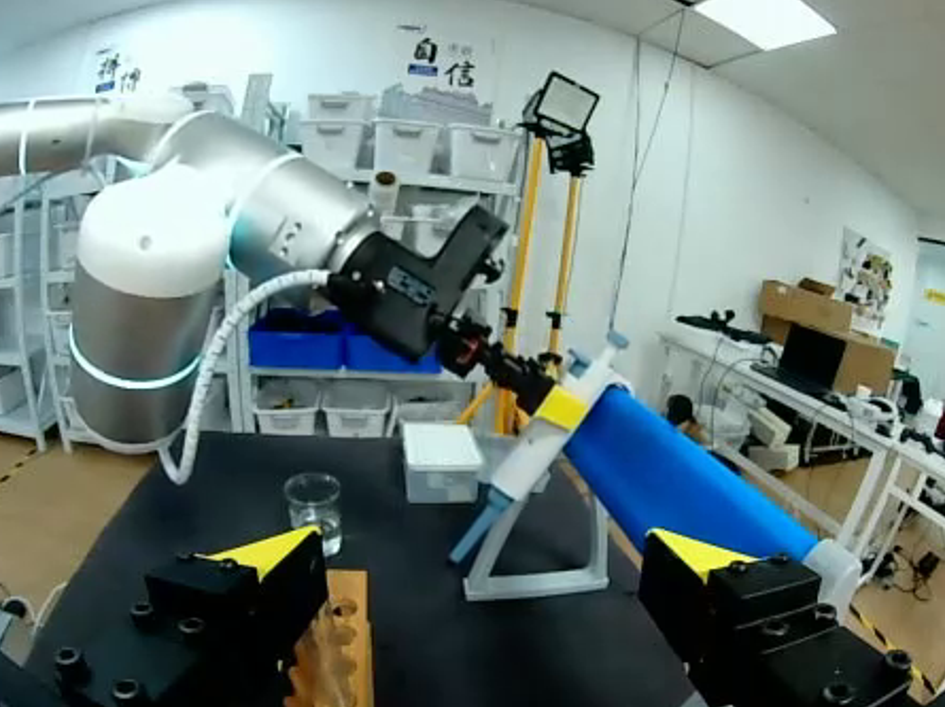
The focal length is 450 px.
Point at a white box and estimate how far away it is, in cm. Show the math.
Location: (442, 459)
Opposite edges: (404, 462), (483, 462)
Size in pixels = 483 − 404 = 79 px
Real size ≈ 10.8 cm
Depth = focal length × real size / size in pixels = 450 × 10.8 / 79 = 61.5 cm
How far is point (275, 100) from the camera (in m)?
1.84
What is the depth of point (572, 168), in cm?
190.9
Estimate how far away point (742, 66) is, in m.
2.08
